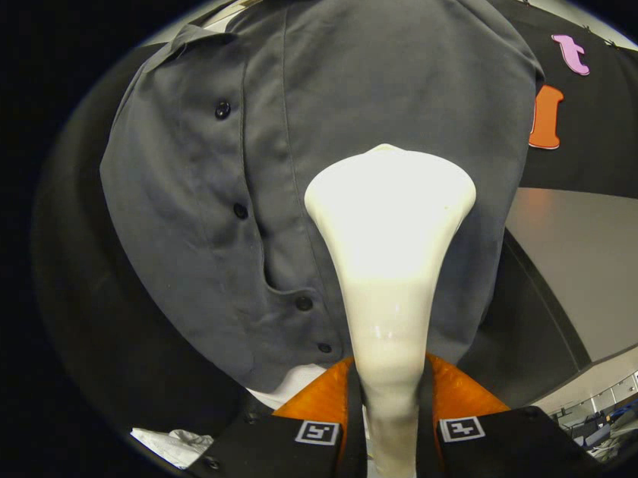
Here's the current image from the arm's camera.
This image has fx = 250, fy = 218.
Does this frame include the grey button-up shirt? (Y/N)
Y.
